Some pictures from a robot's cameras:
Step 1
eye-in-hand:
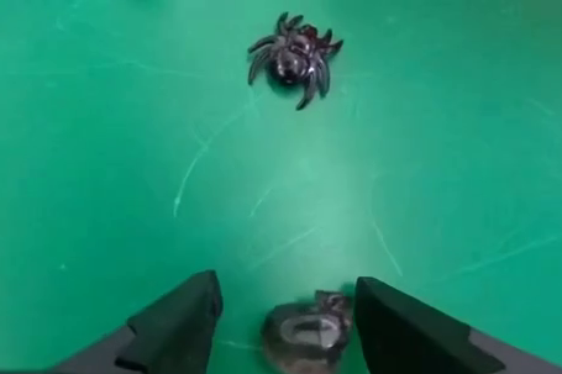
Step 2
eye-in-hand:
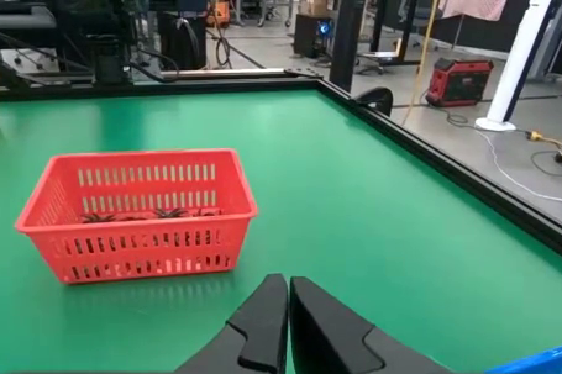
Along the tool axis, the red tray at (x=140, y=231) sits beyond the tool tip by 15.8 cm.
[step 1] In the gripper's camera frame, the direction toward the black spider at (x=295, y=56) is up.
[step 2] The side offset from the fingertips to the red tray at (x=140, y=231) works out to 8.6 cm left.
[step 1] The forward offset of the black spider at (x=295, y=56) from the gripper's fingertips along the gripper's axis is 3.4 cm.
